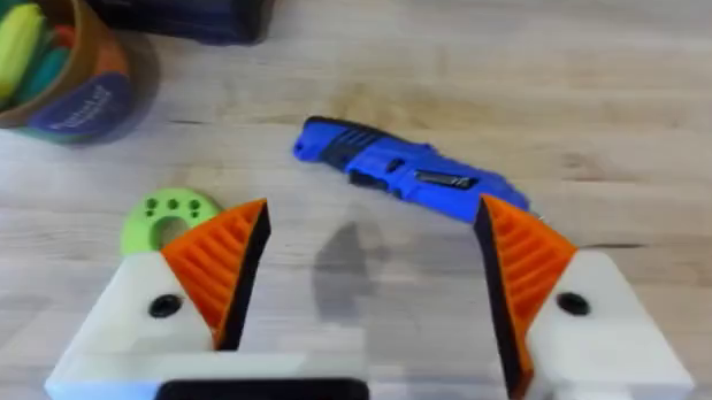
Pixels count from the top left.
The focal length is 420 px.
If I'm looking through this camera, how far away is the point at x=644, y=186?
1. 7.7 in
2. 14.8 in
2
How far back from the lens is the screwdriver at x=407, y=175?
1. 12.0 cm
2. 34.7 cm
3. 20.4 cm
2
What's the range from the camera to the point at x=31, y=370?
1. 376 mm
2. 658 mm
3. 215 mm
1
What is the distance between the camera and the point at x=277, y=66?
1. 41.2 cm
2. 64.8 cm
1
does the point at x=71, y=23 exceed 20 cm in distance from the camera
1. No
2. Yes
2
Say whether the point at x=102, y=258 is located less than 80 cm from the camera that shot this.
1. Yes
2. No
1
